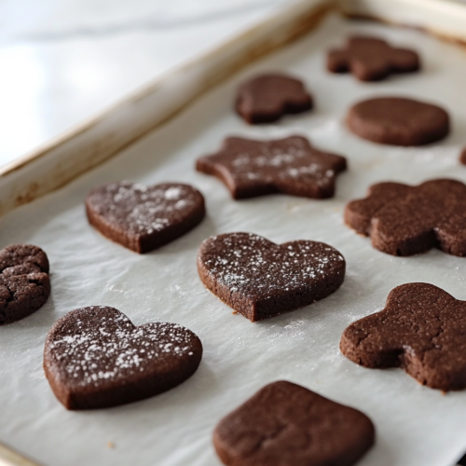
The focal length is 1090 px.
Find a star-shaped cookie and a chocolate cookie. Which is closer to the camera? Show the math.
Star-shaped cookie: pixel (274, 168), depth ≈ 53.0 cm
Chocolate cookie: pixel (115, 358), depth ≈ 41.3 cm
Comparison: 41.3 < 53.0
Answer: chocolate cookie
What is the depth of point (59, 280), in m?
0.468
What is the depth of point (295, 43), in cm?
66.6
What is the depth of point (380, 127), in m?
0.557
